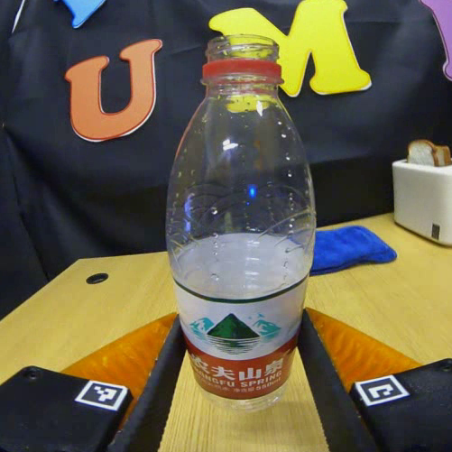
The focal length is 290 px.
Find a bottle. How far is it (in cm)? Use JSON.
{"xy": [239, 201], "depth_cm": 8.6}
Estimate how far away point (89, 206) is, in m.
0.642
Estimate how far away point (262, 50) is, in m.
0.087
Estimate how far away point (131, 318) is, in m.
0.363
